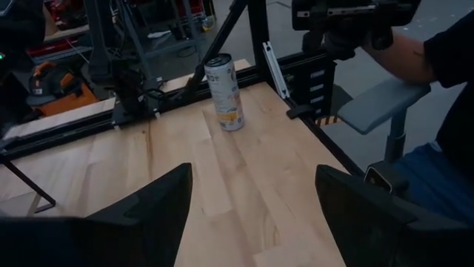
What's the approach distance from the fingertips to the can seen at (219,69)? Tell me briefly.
35.6 cm along the approach axis.

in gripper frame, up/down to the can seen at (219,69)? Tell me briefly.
The can seen at (219,69) is 2.0 cm up.

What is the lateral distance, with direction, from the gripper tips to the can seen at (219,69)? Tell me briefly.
4.6 cm to the left, approximately.

